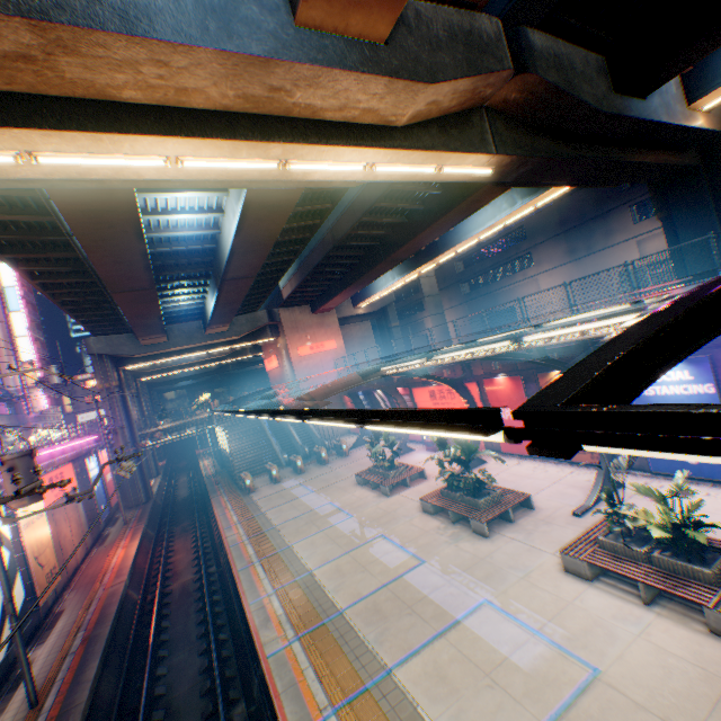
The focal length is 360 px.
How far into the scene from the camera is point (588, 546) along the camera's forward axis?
10.1 meters

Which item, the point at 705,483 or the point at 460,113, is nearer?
the point at 460,113

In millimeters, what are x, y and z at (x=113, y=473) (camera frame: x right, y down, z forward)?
(-18477, 8460, 26938)

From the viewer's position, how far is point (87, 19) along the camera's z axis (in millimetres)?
5406

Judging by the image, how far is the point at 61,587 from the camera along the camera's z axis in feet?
56.4

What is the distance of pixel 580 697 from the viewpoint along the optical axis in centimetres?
682

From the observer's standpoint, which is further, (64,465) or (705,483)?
(64,465)

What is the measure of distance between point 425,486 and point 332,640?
33.6 ft

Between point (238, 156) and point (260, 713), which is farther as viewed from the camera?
point (260, 713)

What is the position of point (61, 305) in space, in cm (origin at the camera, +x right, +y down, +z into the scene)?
(-1868, -341, 2252)

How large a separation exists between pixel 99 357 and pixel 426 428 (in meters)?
37.5

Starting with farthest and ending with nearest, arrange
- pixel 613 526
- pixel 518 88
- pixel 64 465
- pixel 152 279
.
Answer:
1. pixel 64 465
2. pixel 152 279
3. pixel 518 88
4. pixel 613 526

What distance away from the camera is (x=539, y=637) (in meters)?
8.35

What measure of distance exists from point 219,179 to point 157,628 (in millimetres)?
16950

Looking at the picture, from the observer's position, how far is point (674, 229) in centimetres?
1936

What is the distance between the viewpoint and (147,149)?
7.24 meters

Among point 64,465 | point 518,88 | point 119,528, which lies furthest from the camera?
point 119,528

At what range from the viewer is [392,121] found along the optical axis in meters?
9.30

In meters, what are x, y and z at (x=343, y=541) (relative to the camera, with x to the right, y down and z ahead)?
(-0.75, 7.74, 15.44)

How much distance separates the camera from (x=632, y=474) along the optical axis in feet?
48.3

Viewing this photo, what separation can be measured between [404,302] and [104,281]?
1888 inches

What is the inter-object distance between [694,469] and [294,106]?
56.1 ft

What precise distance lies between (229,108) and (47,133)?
3.26m
